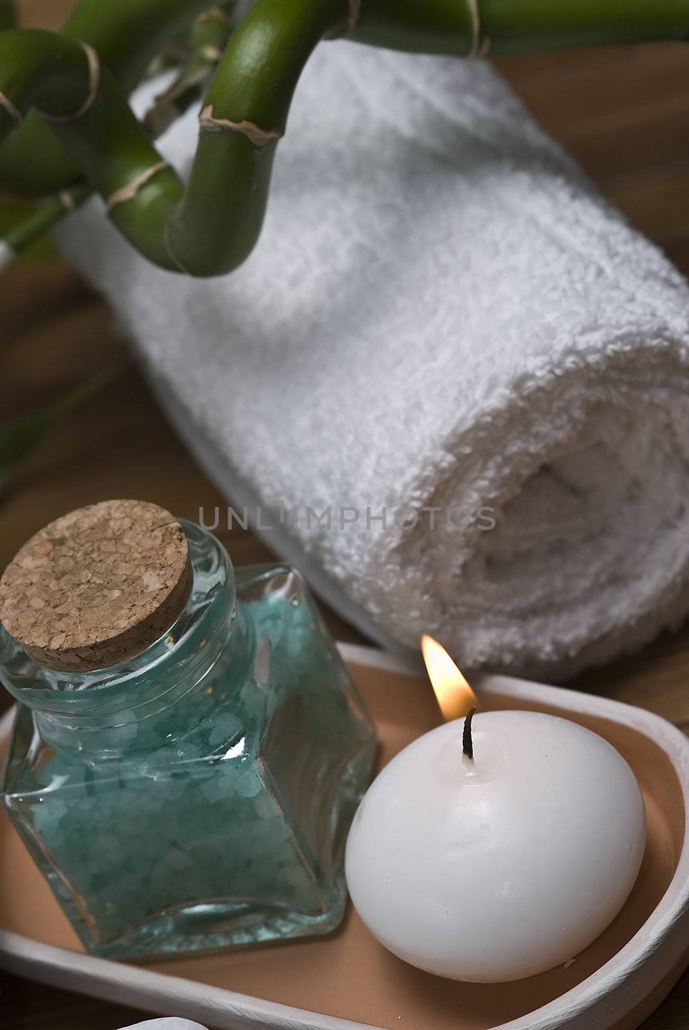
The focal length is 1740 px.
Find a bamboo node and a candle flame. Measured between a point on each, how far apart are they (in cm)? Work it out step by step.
Bamboo node: at (239, 128), depth ≈ 29.4 cm
Candle flame: at (447, 681), depth ≈ 28.0 cm
Difference in the image plane ≈ 9.8 cm
Depth difference = 29.4 - 28.0 = 1.4 cm
Distance = sqrt(difference in the image plane^2 + depth difference^2) = sqrt(9.8^2 + 1.4^2) = 9.9 cm
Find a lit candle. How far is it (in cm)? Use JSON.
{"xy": [495, 842], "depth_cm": 25.3}
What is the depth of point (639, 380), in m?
0.301
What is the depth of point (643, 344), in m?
0.295
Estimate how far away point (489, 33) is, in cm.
32.3
